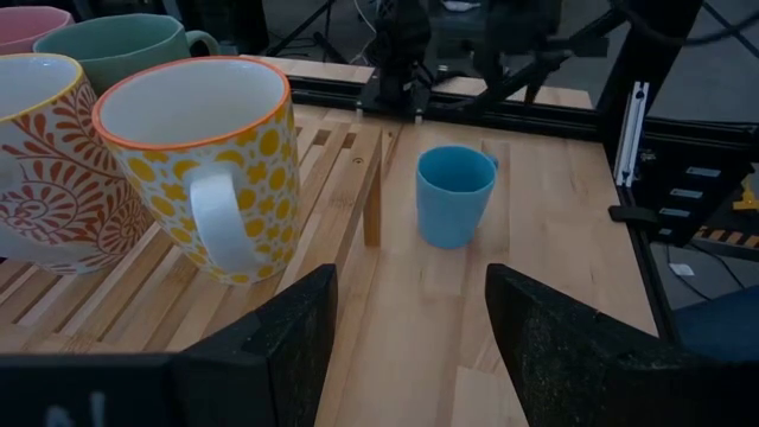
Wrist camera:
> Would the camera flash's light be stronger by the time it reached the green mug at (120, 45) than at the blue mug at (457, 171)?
yes
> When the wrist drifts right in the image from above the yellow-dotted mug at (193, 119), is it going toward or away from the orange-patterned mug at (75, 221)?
away from
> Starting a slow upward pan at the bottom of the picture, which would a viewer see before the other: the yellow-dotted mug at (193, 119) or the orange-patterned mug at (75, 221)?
the orange-patterned mug
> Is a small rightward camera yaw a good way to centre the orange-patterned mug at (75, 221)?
no
